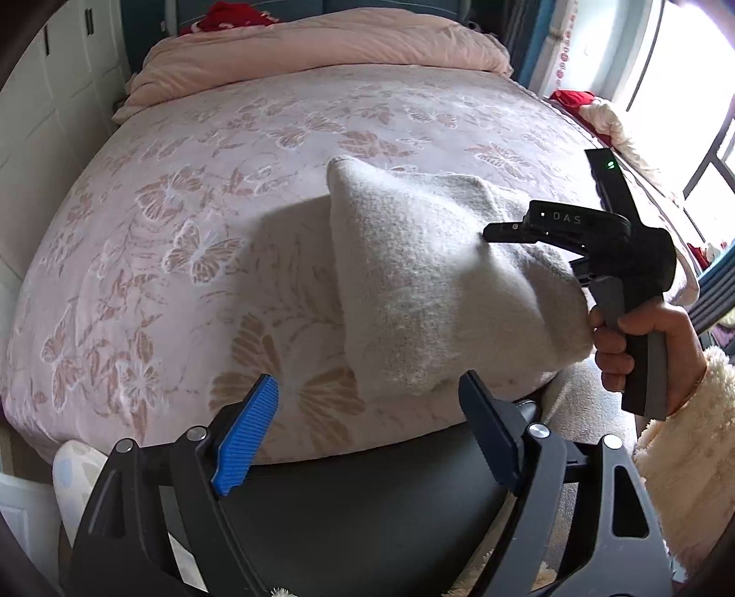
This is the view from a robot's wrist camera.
The camera is separated from the point at (x=172, y=402) by 20.1 cm.
Weighing the point at (x=308, y=106) against the point at (x=222, y=383) for camera distance, the nearer is the point at (x=222, y=383).
The point at (x=300, y=157) is at a depth of 39.8 cm.
distance from the point at (x=172, y=402) to the point at (x=181, y=206) is roughly 27.8 cm
Measured from the camera, the point at (x=181, y=206) is 33.0 cm away.
Measured from the camera, the point at (x=228, y=183) is 35.8 cm away.
The distance between the lens and the point at (x=325, y=224) is 32.1 cm.
